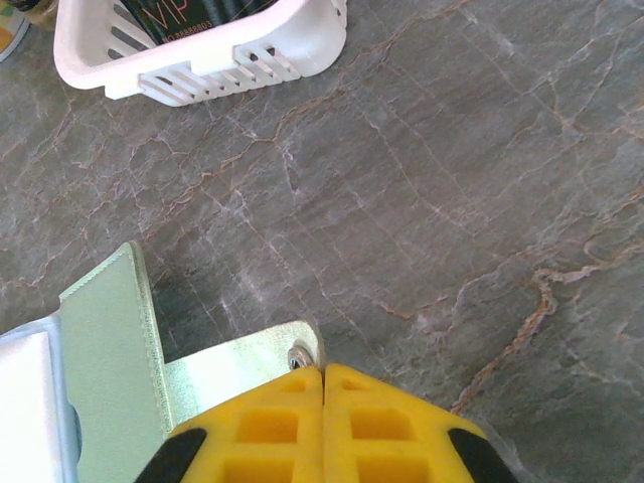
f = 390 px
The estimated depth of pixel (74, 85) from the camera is 13 cm.
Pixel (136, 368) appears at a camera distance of 12 cm.
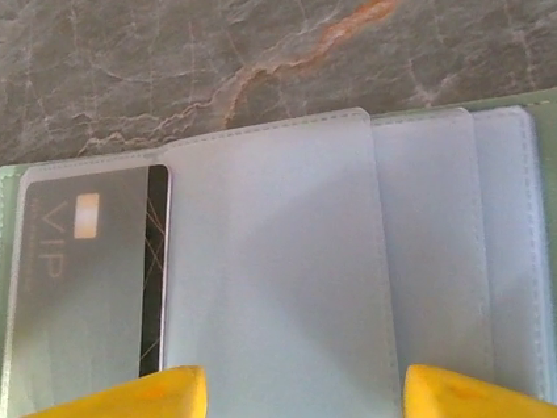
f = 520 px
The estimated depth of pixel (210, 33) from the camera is 14 cm.
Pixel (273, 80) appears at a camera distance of 12 cm.
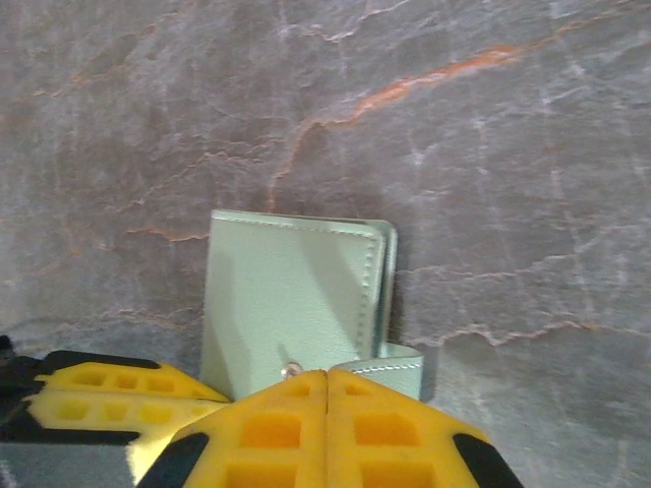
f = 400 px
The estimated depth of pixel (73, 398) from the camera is 13 cm.
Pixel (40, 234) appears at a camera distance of 25 cm.
